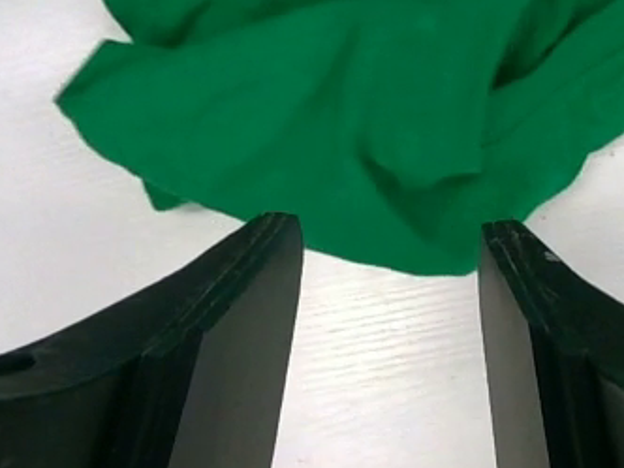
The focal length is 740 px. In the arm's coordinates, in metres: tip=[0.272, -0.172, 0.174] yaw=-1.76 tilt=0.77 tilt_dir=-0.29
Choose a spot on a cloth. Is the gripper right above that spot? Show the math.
Cloth: pixel (440, 23)
Going straight down, the gripper lands at: (376, 179)
Error right in the picture ≈ 0.017 m
Error up in the picture ≈ 0.044 m
Picture right, in the arm's axes = (cos(yaw), sin(yaw)) = (cos(-1.76), sin(-1.76)) = (-0.188, -0.982)
Picture up, in the arm's axes = (-sin(yaw), cos(yaw)) = (0.982, -0.188)
Move = error right × picture right + error up × picture up = 0.017 × (-0.188, -0.982) + 0.044 × (0.982, -0.188) = (0.040, -0.025) m
Goal = tip + move = (0.272, -0.172) + (0.040, -0.025) = (0.312, -0.197) m
Distance to move = √(0.040² + (-0.025)²) = 0.047 m
Lined up (within 0.02 m)? 0.047 ≥ 0.02, so no
